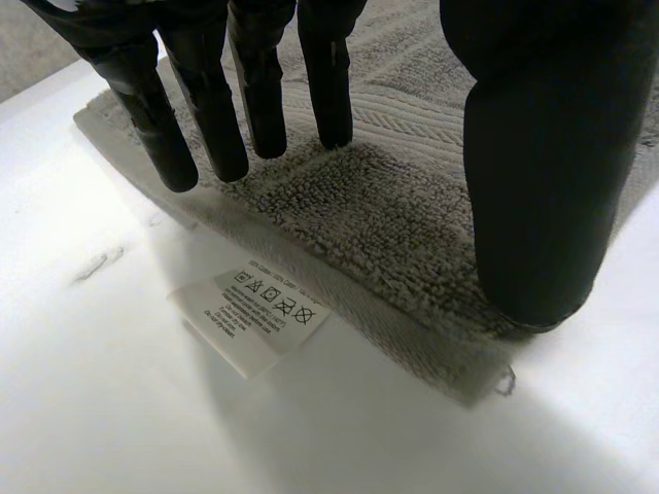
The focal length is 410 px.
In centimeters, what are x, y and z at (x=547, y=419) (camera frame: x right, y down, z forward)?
(4.9, 3.9, 9.1)

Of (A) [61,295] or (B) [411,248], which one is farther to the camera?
(A) [61,295]

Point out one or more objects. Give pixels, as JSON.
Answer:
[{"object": "white care label", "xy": [249, 318]}]

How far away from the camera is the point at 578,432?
3.47 inches

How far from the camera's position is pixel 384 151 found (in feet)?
0.540

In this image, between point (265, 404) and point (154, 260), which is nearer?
point (265, 404)

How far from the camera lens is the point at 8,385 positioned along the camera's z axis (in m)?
0.152

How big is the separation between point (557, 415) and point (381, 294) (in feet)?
0.174

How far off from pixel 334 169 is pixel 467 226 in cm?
6.2

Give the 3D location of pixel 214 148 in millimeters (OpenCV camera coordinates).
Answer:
(-43, -38, 151)

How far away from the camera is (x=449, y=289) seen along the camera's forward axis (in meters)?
0.116

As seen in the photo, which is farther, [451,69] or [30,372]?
[451,69]

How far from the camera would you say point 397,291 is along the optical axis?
119 millimetres

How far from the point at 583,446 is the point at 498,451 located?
0.017 m

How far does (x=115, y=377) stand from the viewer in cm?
13.8

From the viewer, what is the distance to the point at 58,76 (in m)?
0.564

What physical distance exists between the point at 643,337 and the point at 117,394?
0.153 m

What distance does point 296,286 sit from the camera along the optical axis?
0.136m
